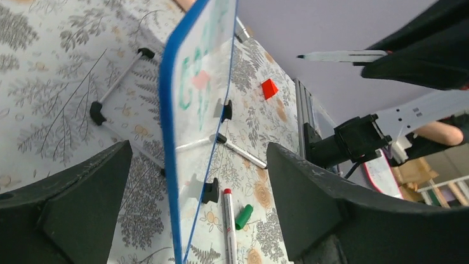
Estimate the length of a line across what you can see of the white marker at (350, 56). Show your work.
Physical size ~ 7.5 cm
Edges: (297, 56), (384, 56)
Apparent size = 384 - 297 = 87 px
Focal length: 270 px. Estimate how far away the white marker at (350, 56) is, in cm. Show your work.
Distance from the camera = focal length * physical size / apparent size = 270 * 7.5 / 87 = 23.3 cm
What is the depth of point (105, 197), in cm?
11.1
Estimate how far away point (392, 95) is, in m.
0.833
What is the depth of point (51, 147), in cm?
23.3
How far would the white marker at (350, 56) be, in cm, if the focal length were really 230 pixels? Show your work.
Distance from the camera = focal length * physical size / apparent size = 230 * 7.5 / 87 = 19.8 cm
